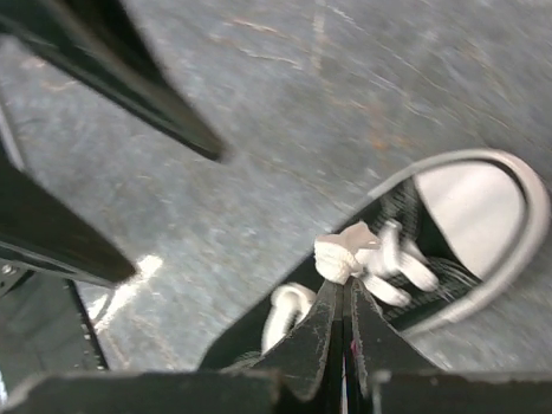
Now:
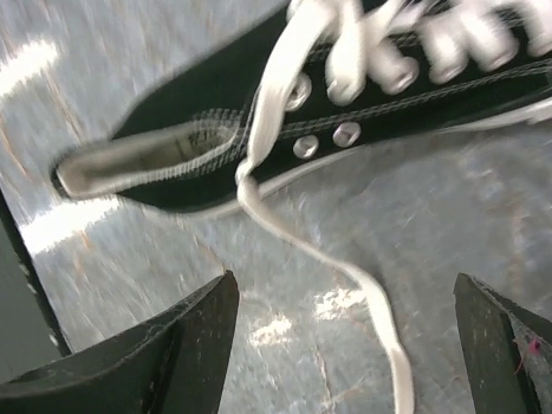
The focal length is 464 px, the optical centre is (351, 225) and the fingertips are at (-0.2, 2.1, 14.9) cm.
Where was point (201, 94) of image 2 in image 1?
[241, 339]
